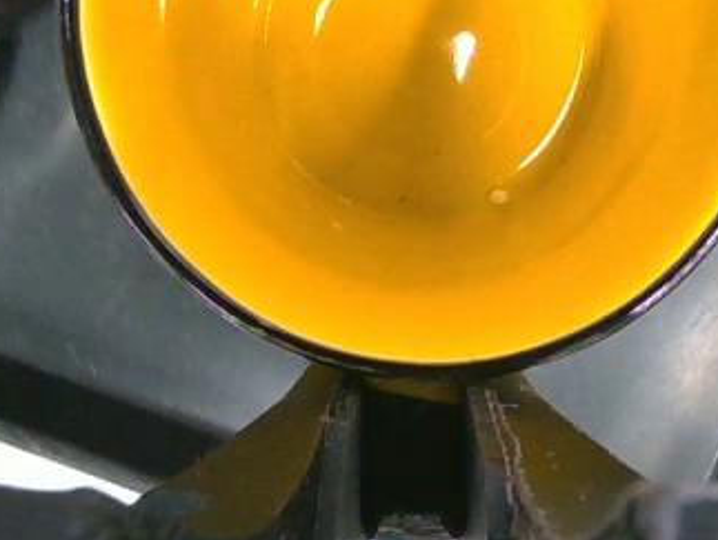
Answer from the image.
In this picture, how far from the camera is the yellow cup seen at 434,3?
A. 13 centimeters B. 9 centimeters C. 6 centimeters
A. 13 centimeters
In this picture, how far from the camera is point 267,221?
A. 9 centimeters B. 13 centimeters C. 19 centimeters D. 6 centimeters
B. 13 centimeters
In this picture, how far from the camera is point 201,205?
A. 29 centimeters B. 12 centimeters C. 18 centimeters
B. 12 centimeters
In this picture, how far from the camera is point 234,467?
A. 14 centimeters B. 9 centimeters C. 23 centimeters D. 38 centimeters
B. 9 centimeters
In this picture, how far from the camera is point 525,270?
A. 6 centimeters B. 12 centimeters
B. 12 centimeters
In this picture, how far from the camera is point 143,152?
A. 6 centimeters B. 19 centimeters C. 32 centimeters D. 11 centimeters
D. 11 centimeters
